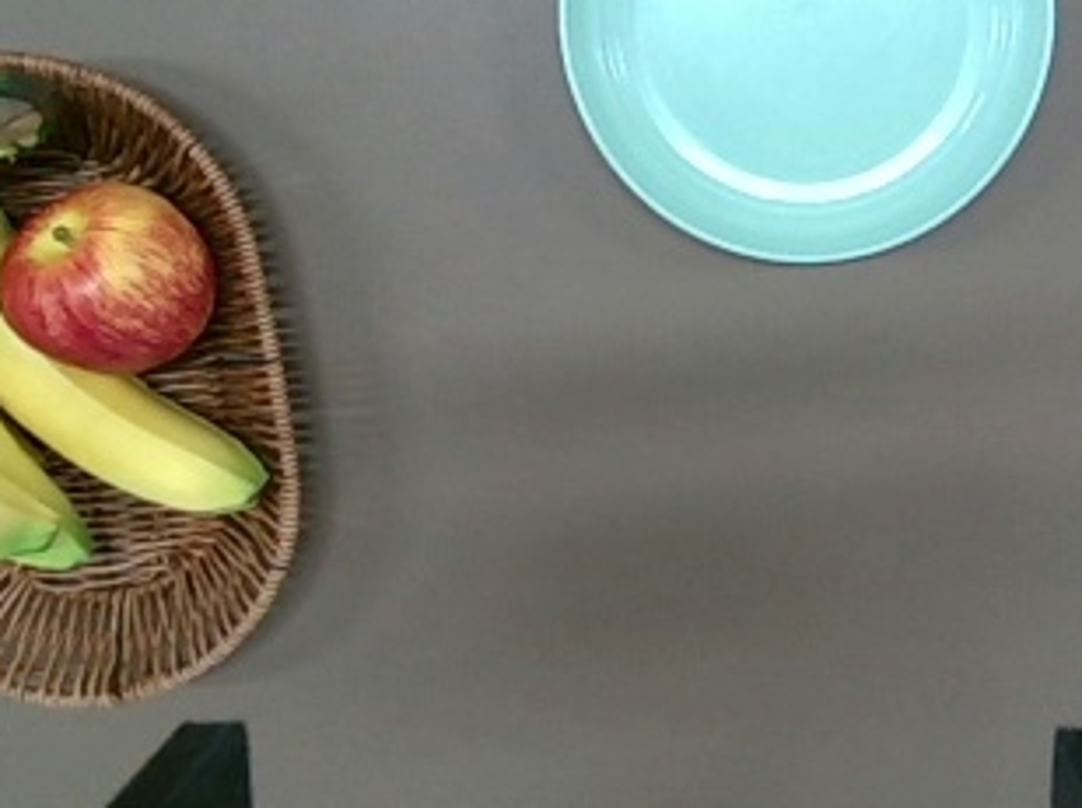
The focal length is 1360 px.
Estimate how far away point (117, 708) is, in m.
0.615
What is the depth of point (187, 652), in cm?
58.6
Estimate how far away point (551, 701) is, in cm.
61.2
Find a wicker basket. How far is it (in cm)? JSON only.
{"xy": [176, 585], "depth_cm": 59.8}
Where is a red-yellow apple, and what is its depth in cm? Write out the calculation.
Location: (106, 278)
Opposite edges: (19, 232), (204, 324)
Size in the image = sqrt((204 - 19)**2 + (324 - 232)**2) = 207 px
Actual size ~ 7.7 cm
Depth = focal length * actual size / size in the image = 1360 * 7.7 / 207 = 50.6 cm
